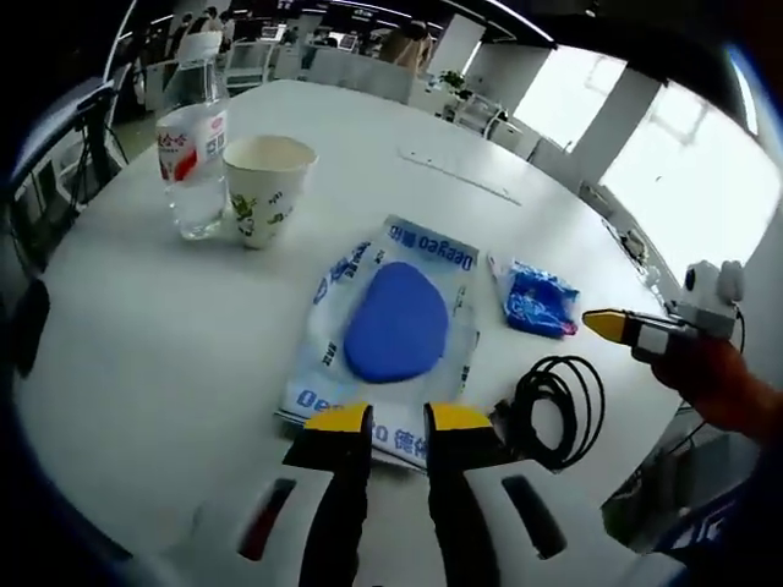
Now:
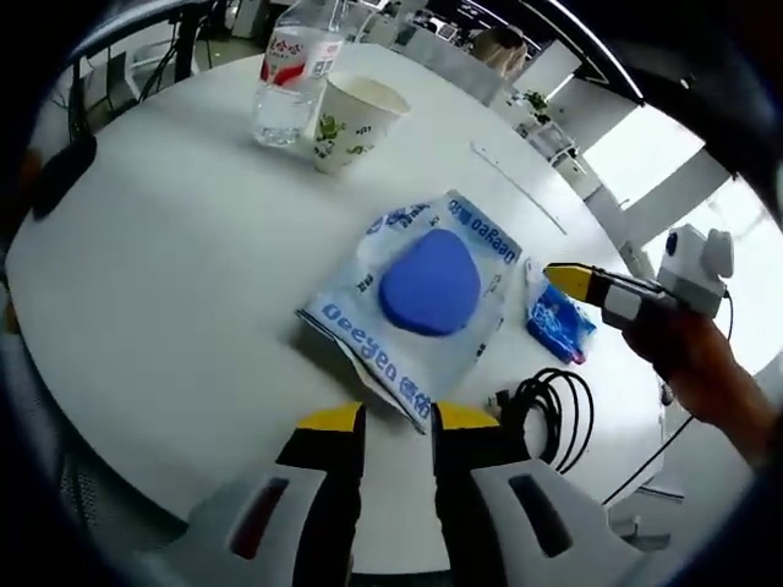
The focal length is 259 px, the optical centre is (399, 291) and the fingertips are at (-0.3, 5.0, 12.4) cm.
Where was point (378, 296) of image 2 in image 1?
[346, 362]
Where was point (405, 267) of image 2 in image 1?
[364, 320]
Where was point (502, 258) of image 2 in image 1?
[460, 267]
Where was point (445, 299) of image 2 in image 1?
[414, 335]
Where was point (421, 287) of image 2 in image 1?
[385, 336]
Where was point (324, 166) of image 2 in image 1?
[254, 242]
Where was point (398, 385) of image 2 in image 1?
[393, 442]
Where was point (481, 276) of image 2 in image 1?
[444, 296]
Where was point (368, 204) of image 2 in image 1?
[308, 267]
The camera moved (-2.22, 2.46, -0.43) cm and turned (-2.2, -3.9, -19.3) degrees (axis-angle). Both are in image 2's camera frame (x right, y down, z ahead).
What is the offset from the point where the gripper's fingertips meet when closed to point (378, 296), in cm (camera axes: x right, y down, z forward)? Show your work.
Same point in image 1: (346, 362)
Lens distortion: small
Corrected for the turn = (346, 362) rotated by (2.2, 3.9, 19.3) degrees = (346, 333)
Parallax in y = 333 − 296 = 37 px
Pixels from centre = 333 − 291 = 42 px
Depth = (focal length × move down − pixels from centre × move ahead) / parallax = (259 × 2.46 − 42 × (-0.43)) / 37 = (637.14 − (-18.06)) / 37 = 655.2 / 37 = 17.7 cm
Right of the camera = (x − centre x) × depth / focal length = (378 − 399) × 17.7 / 259 = -1.4 cm
Down from the camera = (y − centre y) × depth / focal length = (296 − 291) × 17.7 / 259 = 0.3 cm
Offset = (right, down, depth) − fingertips = (-1.4, 0.3, 17.7) − (-0.3, 5.0, 12.4) = (-1.1, -4.7, 5.3) cm
Would closing now pinch that exact spot? no
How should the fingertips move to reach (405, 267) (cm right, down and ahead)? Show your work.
Same point in image 1: (364, 320)
Lens distortion: small
Corrected for the turn = (364, 320) rotated by (2.2, 3.9, 19.3) degrees = (376, 300)
Parallax in y = 300 − 267 = 33 px
Pixels from centre = 300 − 291 = 9 px
Depth = (focal length × move down − pixels from centre × move ahead) / parallax = (259 × 2.46 − 9 × (-0.43)) / 33 = (637.14 − (-3.87)) / 33 = 641.01 / 33 = 19.4 cm
Right of the camera = (x − centre x) × depth / focal length = (405 − 399) × 19.4 / 259 = 0.4 cm
Down from the camera = (y − centre y) × depth / focal length = (267 − 291) × 19.4 / 259 = -1.8 cm
Offset = (right, down, depth) − fingertips = (0.4, -1.8, 19.4) − (-0.3, 5.0, 12.4) = (0.7, -6.8, 7.0) cm
Would closing now pinch that exact spot? no
